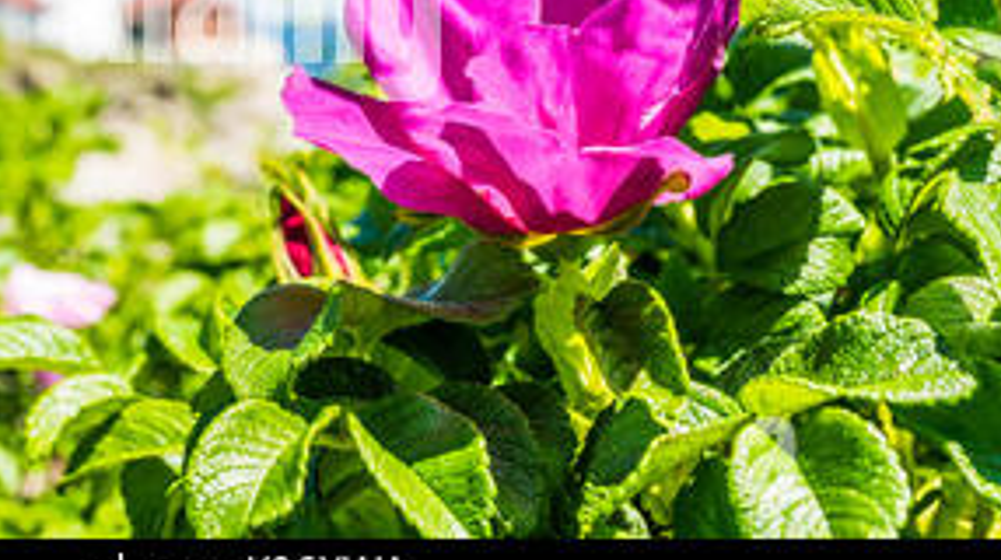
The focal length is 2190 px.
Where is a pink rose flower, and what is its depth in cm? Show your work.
Location: (533, 75)
Edges: (299, 134), (736, 22)
Size in pixels = sqrt((736 - 299)^2 + (134 - 22)^2) = 451 px
True size ≈ 7.9 cm
Depth = focal length * true size / size in pixels = 2190 * 7.9 / 451 = 38.4 cm
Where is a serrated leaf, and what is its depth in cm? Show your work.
Location: (859, 365)
Edges: (747, 383), (953, 358)
Size in pixels = sqrt((953 - 747)^2 + (383 - 358)^2) = 208 px
True size ≈ 3.5 cm
Depth = focal length * true size / size in pixels = 2190 * 3.5 / 208 = 36.9 cm
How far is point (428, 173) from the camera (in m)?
0.383
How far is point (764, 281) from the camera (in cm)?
43.8
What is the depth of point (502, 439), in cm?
38.2
